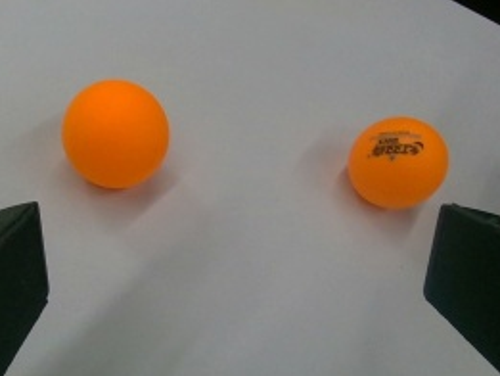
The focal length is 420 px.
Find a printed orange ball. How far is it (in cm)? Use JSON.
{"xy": [399, 162], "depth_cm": 16.6}
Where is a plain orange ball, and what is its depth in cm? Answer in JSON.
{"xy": [115, 133], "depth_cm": 14.4}
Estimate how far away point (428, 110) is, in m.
0.245
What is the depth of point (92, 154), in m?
0.146
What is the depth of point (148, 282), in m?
0.151
